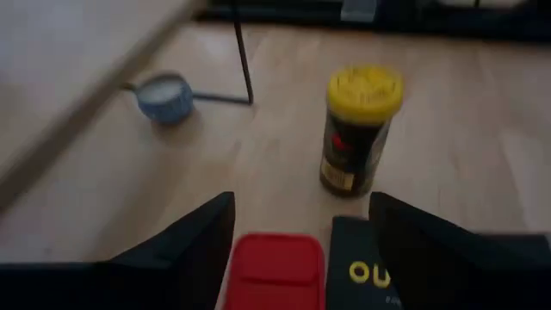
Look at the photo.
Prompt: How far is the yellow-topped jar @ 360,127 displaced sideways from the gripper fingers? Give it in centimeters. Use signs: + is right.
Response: 4.3

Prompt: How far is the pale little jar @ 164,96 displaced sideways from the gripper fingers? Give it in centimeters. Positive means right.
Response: -13.5

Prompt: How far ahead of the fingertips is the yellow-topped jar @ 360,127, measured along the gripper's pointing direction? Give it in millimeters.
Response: 79

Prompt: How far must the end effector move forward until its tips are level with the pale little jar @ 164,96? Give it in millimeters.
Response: 213

